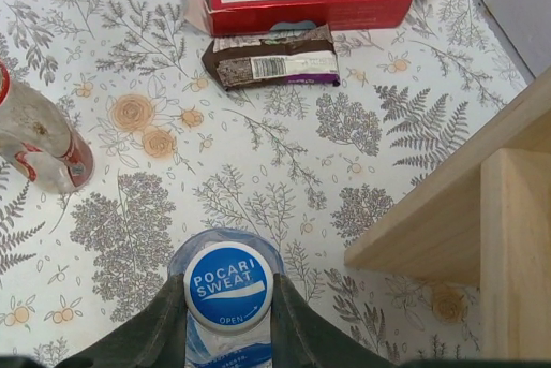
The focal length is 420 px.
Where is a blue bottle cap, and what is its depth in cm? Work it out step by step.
Position in the image: (228, 277)
Endpoints: (228, 241), (228, 334)
Size in pixels = 334 - 241 = 93 px
True size: about 3.0 cm
Distance = focal length * true size / size in pixels = 420 * 3.0 / 93 = 13.5 cm
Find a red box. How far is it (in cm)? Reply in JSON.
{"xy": [250, 1], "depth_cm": 37.7}
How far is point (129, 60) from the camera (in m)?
0.403
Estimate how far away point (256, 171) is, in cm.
37.3
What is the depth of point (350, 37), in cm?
41.6
